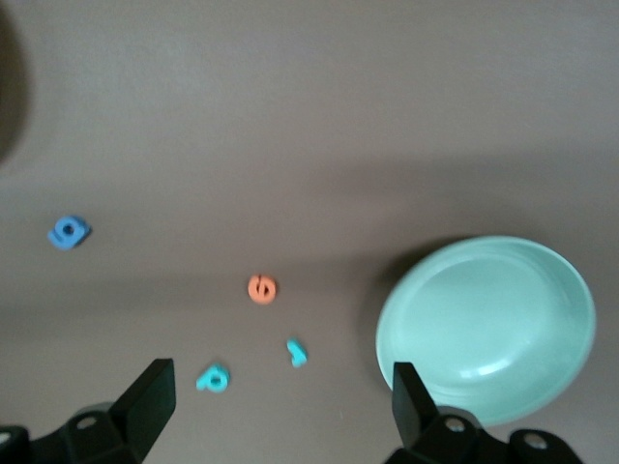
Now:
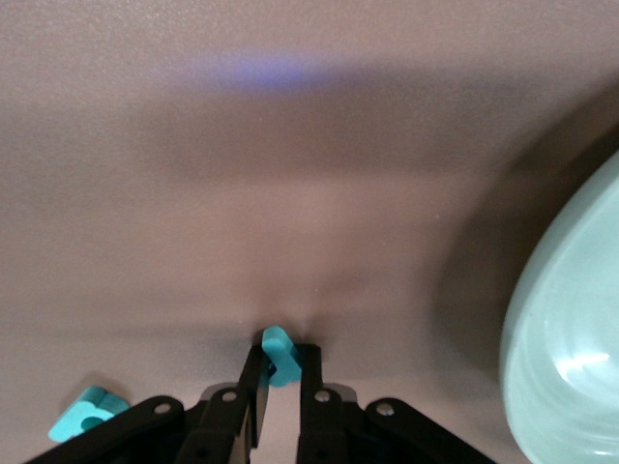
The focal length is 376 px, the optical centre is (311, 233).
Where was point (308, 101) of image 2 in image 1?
[305, 256]
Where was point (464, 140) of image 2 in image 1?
[359, 268]
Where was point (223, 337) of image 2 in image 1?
[272, 341]
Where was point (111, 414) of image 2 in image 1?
[223, 374]
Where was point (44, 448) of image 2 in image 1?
[189, 393]
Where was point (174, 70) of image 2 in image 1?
[262, 247]
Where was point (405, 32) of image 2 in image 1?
[335, 237]
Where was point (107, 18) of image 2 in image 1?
[244, 234]
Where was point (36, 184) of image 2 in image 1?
[211, 281]
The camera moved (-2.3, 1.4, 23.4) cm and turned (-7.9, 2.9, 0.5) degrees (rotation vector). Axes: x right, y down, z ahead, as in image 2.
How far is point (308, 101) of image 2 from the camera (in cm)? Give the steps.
Same point in image 1: (305, 256)
Lens distortion: small
Corrected for the turn = (305, 256) rotated by (7.9, -2.9, -0.5) degrees = (286, 204)
Disparity in y = 204 − 101 = 103 px
Pixels from centre = 204 − 233 = -29 px
Depth = (focal length × move down − pixels from centre × move ahead) ÷ disparity = (376 × 1.4 − (-29) × 23.4) ÷ 103 = (526.4 − (-678.6)) ÷ 103 = 1205 ÷ 103 = 11.7 cm
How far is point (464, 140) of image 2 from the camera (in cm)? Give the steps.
Same point in image 1: (359, 268)
Lens distortion: small
Corrected for the turn = (359, 268) rotated by (7.9, -2.9, -0.5) degrees = (340, 216)
Disparity in x = 340 − 464 = -124 px
Pixels from centre = 340 − 311 = 29 px
Depth = (focal length × move right − pixels from centre × move ahead) ÷ disparity = (376 × (-2.3) − 29 × 23.4) ÷ (-124) = (-864.8 − 678.6) ÷ (-124) = -1543.4 ÷ (-124) = 12.4 cm
